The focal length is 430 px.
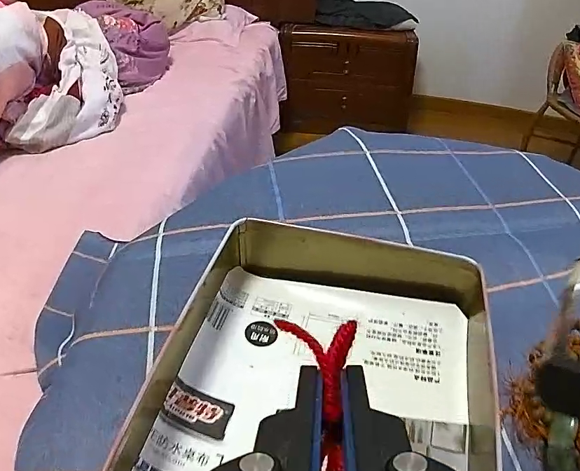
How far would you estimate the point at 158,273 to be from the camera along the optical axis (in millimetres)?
277

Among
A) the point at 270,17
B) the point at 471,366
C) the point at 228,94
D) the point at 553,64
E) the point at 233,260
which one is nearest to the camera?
the point at 471,366

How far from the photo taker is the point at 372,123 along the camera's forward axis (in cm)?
171.0

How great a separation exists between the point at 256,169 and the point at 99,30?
0.869 metres

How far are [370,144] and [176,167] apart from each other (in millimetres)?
403

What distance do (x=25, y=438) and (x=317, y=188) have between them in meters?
0.283

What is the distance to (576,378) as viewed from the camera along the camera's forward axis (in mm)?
96

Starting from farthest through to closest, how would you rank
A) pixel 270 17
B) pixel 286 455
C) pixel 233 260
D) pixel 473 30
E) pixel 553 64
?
pixel 473 30 > pixel 270 17 > pixel 553 64 > pixel 233 260 > pixel 286 455

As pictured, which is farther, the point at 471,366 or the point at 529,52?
the point at 529,52

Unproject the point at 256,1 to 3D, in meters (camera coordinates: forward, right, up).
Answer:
(1.566, -0.150, 0.947)

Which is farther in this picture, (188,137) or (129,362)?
(188,137)

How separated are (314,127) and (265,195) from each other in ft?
4.797

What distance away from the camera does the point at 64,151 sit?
30.07 inches

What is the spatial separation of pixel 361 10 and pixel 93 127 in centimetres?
128.9

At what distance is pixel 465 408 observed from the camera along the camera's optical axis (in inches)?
7.99

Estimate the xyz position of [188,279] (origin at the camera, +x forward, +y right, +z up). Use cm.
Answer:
(27.2, -6.5, -2.7)

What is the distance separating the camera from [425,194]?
35.5 centimetres

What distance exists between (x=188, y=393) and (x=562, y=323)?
17.1 centimetres

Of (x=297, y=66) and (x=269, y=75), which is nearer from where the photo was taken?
(x=269, y=75)

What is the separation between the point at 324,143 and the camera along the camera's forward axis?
420 millimetres

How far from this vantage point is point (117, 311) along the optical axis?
0.251 meters

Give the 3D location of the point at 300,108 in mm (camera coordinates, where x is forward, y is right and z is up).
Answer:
(1700, 38, 515)

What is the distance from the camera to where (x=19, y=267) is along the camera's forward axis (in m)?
0.501
